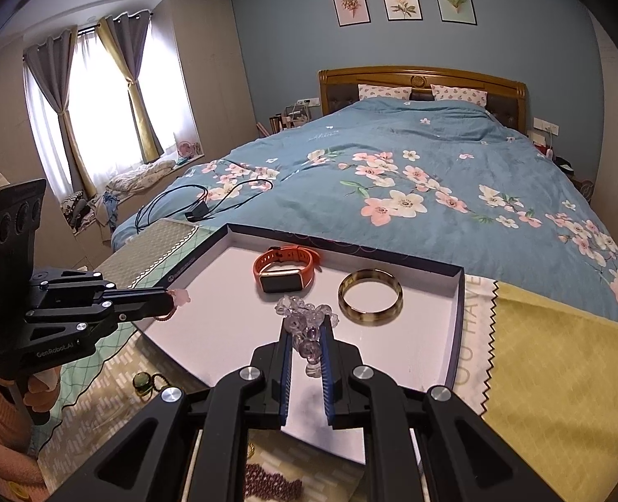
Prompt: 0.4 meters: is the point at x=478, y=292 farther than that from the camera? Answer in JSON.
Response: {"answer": false}

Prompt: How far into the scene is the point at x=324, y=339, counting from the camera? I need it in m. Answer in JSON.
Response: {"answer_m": 0.10}

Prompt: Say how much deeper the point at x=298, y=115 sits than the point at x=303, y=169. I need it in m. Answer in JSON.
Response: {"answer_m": 1.59}

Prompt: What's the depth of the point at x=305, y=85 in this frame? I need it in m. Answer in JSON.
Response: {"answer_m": 2.13}

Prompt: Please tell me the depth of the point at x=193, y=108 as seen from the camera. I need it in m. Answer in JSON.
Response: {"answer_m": 1.96}

